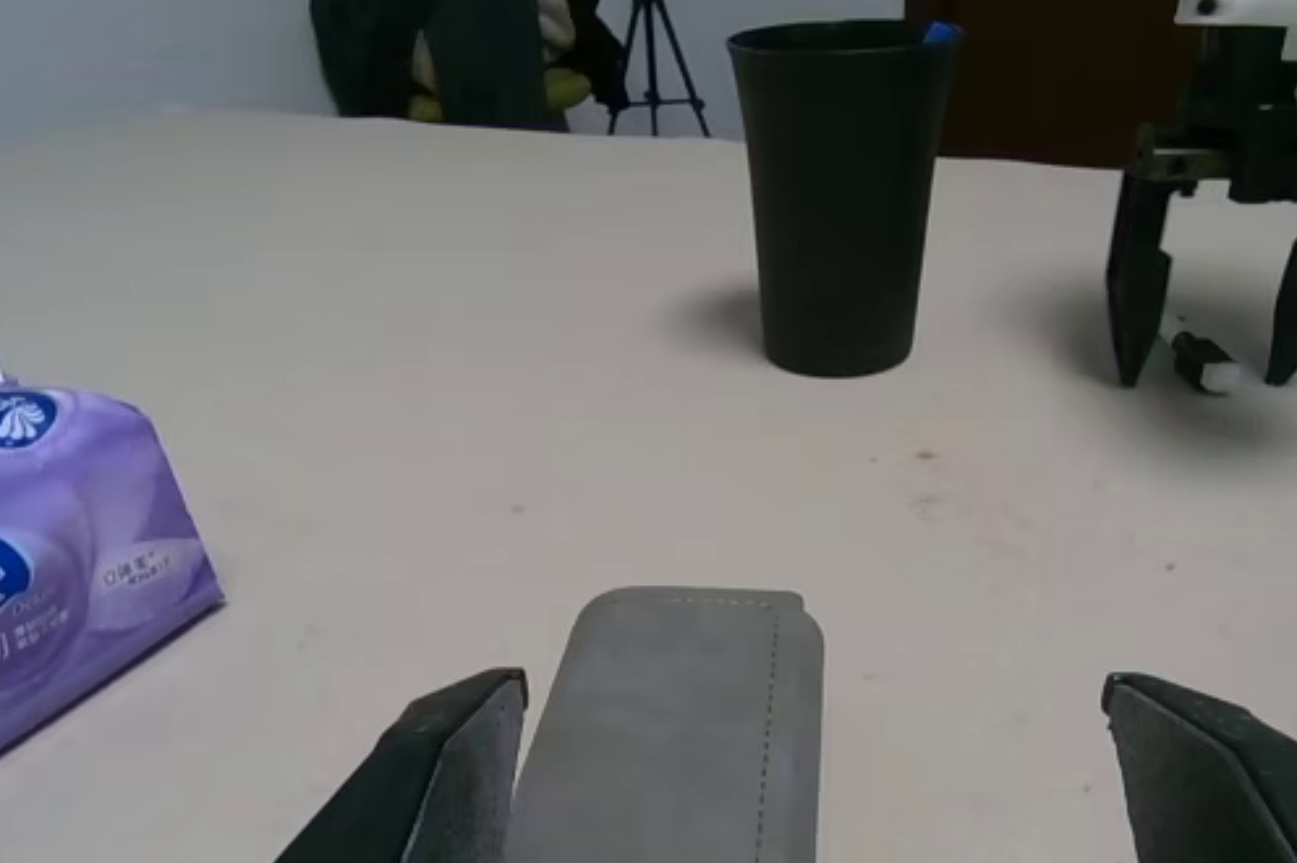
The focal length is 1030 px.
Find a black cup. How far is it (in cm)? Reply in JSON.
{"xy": [840, 98], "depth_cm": 32.7}
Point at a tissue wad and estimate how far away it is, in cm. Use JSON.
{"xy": [45, 558], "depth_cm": 23.4}
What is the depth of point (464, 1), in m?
1.50
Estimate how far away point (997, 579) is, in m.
0.28
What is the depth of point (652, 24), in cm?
227.9
